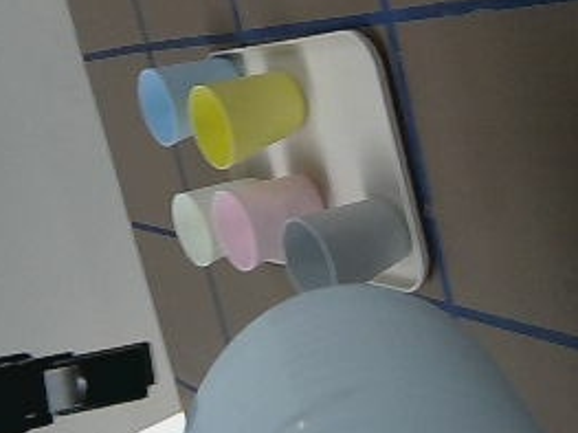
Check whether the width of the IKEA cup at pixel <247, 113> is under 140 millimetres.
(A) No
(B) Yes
B
